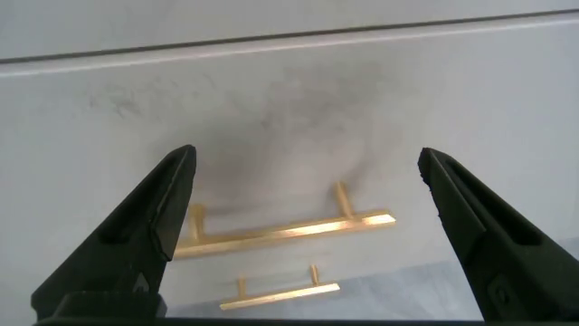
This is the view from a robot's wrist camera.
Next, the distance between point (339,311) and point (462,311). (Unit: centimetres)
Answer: Approximately 24 centimetres.
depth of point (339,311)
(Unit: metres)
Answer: The depth is 0.59 metres.
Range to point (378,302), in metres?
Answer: Depth: 0.60 metres.
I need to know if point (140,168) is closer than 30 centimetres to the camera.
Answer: Yes.
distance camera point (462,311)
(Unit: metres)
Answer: Around 0.58 metres.
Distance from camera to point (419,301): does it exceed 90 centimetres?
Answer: No.
